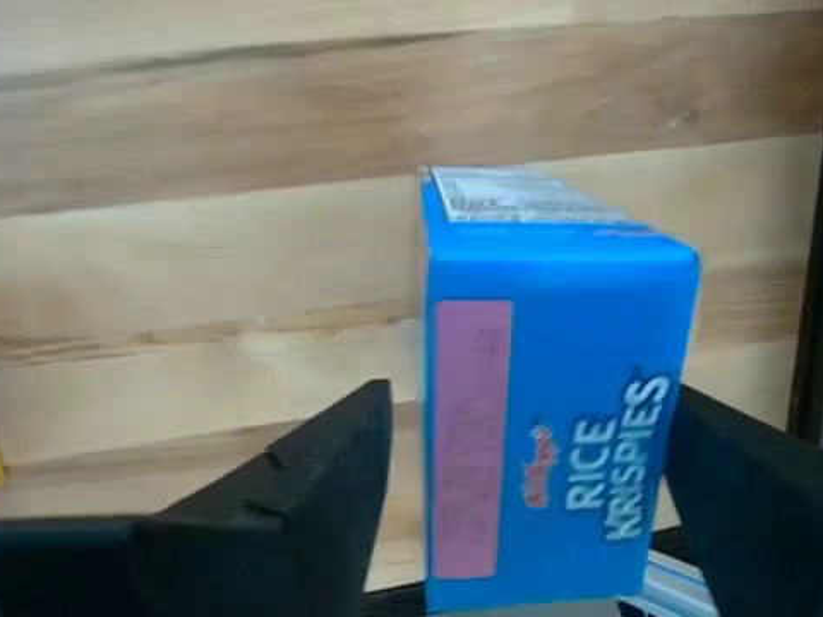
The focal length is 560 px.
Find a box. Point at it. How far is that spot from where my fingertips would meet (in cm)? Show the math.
Where the fingertips would meet: at (533, 404), depth: about 10.9 cm
Box: at (563, 288), depth: about 8.5 cm
Ahead = object depth - fingertip depth = 8.5 - 10.9 = -2.4 cm
Right of the fingertips: about 0.2 cm
Down from the fingertips: about -2.2 cm
Distance = sqrt(ahead^2 + right^2 + down^2) = sqrt((-2.4)^2 + 0.2^2 + (-2.2)^2) = 3.3 cm
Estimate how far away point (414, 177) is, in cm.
19.5
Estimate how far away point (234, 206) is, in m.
0.19
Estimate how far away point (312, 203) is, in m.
0.19
